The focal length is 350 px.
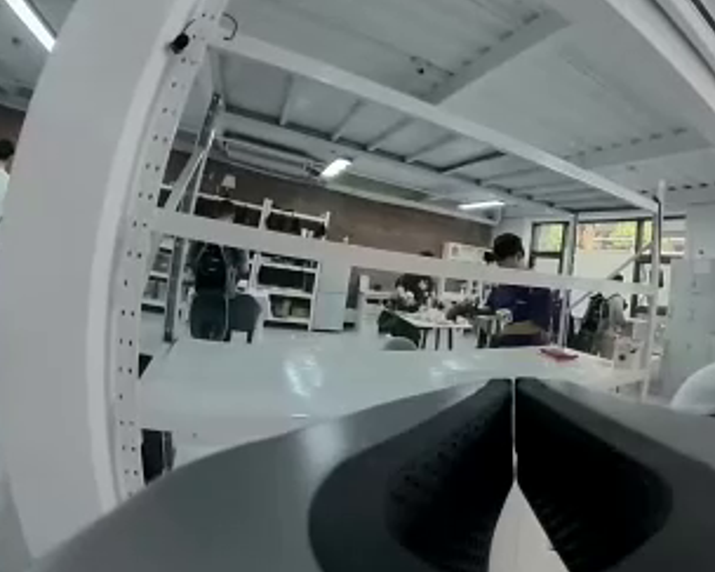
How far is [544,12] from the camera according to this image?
1.376 m

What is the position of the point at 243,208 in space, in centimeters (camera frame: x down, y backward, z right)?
(-101.8, -515.5, -161.1)

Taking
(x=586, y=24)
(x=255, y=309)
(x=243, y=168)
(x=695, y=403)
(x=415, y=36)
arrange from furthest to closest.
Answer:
(x=243, y=168)
(x=255, y=309)
(x=415, y=36)
(x=695, y=403)
(x=586, y=24)

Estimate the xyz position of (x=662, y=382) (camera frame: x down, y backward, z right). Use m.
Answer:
(1.429, -3.329, 3.557)

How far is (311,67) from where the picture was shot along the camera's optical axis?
2.645 ft

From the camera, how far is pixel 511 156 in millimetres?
1110

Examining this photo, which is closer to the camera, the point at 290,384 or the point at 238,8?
the point at 290,384

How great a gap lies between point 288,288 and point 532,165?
514.0 centimetres

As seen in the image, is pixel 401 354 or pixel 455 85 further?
pixel 455 85

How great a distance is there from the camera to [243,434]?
0.893 metres

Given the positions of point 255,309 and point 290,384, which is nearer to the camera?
point 290,384

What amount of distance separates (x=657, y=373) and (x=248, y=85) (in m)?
4.956

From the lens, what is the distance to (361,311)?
6.136m

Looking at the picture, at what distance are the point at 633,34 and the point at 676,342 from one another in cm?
391.4

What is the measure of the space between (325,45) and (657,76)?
90.34 inches

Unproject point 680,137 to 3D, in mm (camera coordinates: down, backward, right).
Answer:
(-1252, -2027, 2739)

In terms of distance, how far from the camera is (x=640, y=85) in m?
1.656

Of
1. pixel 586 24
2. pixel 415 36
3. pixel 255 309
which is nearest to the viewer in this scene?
pixel 586 24

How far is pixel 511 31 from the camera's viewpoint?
5.384ft

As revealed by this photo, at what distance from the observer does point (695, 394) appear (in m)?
1.457

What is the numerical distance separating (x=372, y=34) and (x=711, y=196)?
4.451 meters

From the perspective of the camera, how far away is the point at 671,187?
3.341m

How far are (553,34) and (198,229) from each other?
1.788 m
